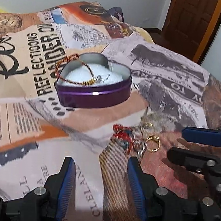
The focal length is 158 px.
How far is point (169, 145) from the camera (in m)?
0.18
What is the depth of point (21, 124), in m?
0.15
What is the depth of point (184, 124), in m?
0.20
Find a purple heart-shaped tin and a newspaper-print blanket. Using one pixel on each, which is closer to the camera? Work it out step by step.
Purple heart-shaped tin: pixel (94, 96), depth: about 18.9 cm
Newspaper-print blanket: pixel (24, 120), depth: about 15.7 cm
Depths: 15.7 < 18.9
Answer: newspaper-print blanket
